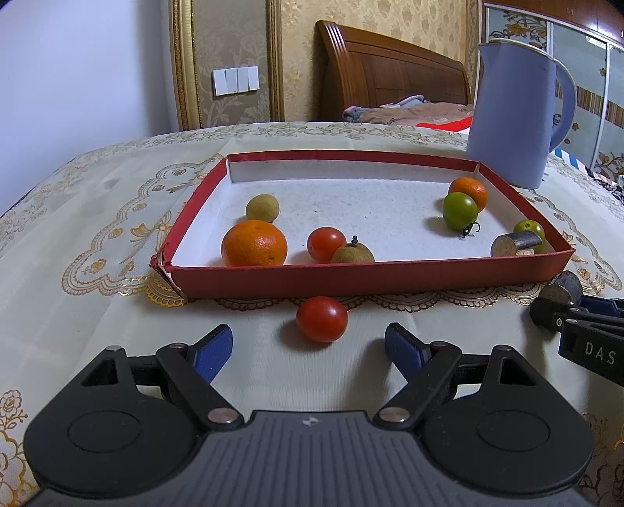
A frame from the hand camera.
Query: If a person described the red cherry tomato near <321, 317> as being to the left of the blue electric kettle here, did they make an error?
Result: no
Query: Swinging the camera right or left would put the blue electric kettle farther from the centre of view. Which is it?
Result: left
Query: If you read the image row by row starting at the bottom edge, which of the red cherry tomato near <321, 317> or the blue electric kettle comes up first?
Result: the red cherry tomato
